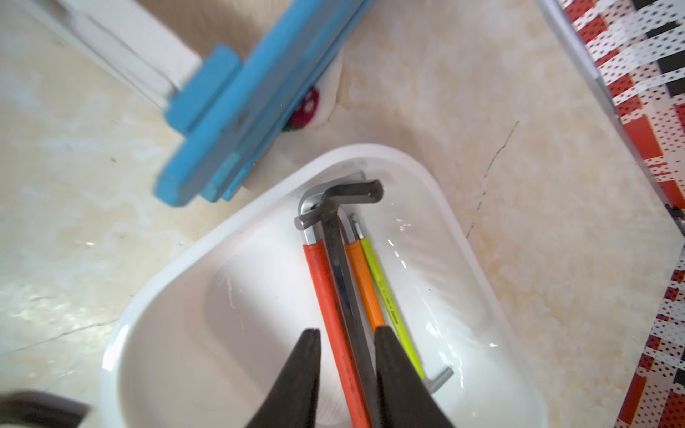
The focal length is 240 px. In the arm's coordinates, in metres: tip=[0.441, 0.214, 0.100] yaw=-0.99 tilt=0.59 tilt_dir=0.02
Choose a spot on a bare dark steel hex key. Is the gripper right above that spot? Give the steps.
Bare dark steel hex key: pixel (346, 281)
Going straight down, the gripper lands at: (308, 289)
Error right in the image ~ 0.022 m
Error up in the image ~ 0.008 m
Image right, in the arm's axes = (cos(yaw), sin(yaw)) = (cos(-0.99), sin(-0.99)) = (0.549, -0.836)
Image up, in the arm's axes = (-sin(yaw), cos(yaw)) = (0.836, 0.549)
Move = error right * image right + error up * image up = 0.022 * (0.549, -0.836) + 0.008 * (0.836, 0.549) = (0.019, -0.014) m
Goal = tip + move = (0.441, 0.214) + (0.019, -0.014) = (0.460, 0.200) m
Distance to move = sqrt(0.019**2 + (-0.014)**2) = 0.024 m
Lined up (within 0.02 m)? 0.024 >= 0.02, so no
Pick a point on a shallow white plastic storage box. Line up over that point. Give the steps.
Shallow white plastic storage box: pixel (370, 152)
Going straight down, the gripper lands at: (308, 289)
Error right in the image ~ 0.016 m
Error up in the image ~ 0.076 m
Image right, in the arm's axes = (cos(yaw), sin(yaw)) = (cos(-0.99), sin(-0.99)) = (0.549, -0.836)
Image up, in the arm's axes = (-sin(yaw), cos(yaw)) = (0.836, 0.549)
Move = error right * image right + error up * image up = 0.016 * (0.549, -0.836) + 0.076 * (0.836, 0.549) = (0.072, 0.028) m
Goal = tip + move = (0.441, 0.214) + (0.072, 0.028) = (0.513, 0.242) m
Distance to move = sqrt(0.072**2 + 0.028**2) = 0.077 m
Lined up already (within 0.02 m)? 0.077 >= 0.02, so no
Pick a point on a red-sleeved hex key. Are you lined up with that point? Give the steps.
Red-sleeved hex key: pixel (328, 292)
Going straight down, the gripper lands at: (308, 289)
Error right in the image ~ 0.012 m
Error up in the image ~ -0.001 m
Image right, in the arm's axes = (cos(yaw), sin(yaw)) = (cos(-0.99), sin(-0.99)) = (0.549, -0.836)
Image up, in the arm's axes = (-sin(yaw), cos(yaw)) = (0.836, 0.549)
Move = error right * image right + error up * image up = 0.012 * (0.549, -0.836) + (-0.001) * (0.836, 0.549) = (0.006, -0.011) m
Goal = tip + move = (0.441, 0.214) + (0.006, -0.011) = (0.447, 0.203) m
Distance to move = sqrt(0.006**2 + (-0.011)**2) = 0.013 m
Lined up (within 0.02 m)? 0.013 < 0.02, so yes
